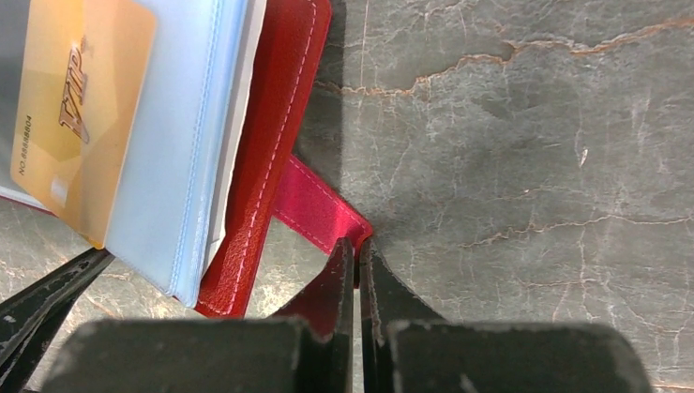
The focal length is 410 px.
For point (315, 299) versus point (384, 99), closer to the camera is point (315, 299).
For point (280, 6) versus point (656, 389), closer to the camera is point (280, 6).
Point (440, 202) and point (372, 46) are 6 cm apart.
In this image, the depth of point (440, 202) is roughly 14 cm.
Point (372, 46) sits 13 cm from the camera.
